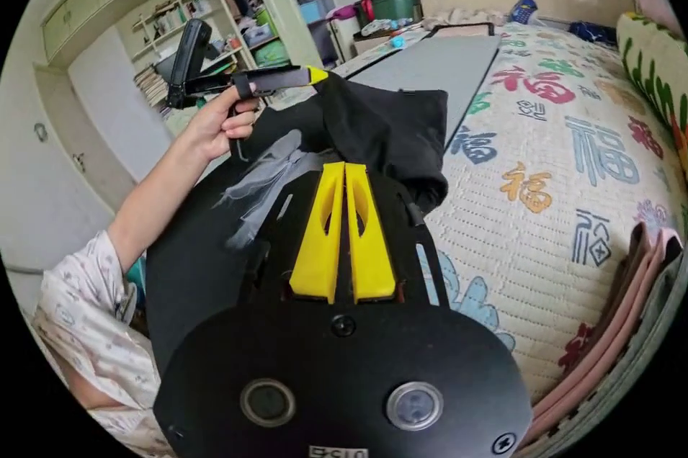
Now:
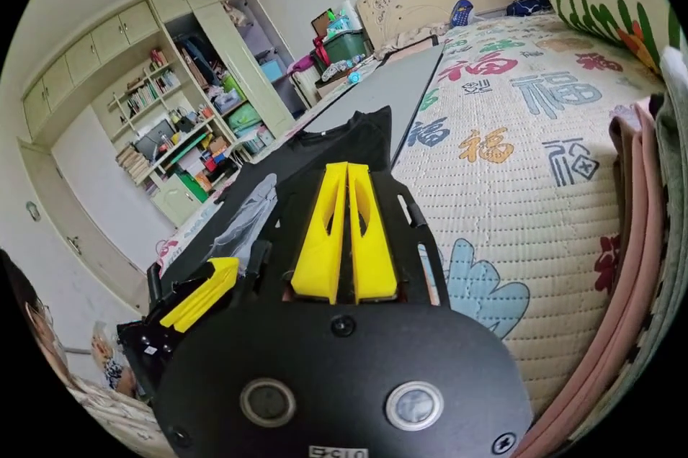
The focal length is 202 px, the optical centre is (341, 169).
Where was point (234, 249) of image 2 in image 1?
[248, 208]
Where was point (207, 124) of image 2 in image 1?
[232, 54]
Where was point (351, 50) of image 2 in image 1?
[399, 11]
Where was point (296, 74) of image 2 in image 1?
[335, 21]
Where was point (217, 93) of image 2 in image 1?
[248, 25]
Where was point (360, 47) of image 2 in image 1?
[409, 10]
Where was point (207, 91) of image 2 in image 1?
[238, 21]
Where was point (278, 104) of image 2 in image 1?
[310, 47]
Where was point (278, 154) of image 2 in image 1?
[303, 107]
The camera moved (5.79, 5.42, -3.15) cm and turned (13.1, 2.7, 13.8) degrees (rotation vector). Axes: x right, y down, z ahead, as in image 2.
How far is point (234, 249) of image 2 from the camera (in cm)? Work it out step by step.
Match in image 1: (248, 208)
Lens distortion: too large to triangulate
Estimated depth ≈ 42.0 cm
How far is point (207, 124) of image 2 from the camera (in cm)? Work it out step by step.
Match in image 1: (232, 54)
Lens distortion: too large to triangulate
Estimated depth ≈ 306.3 cm
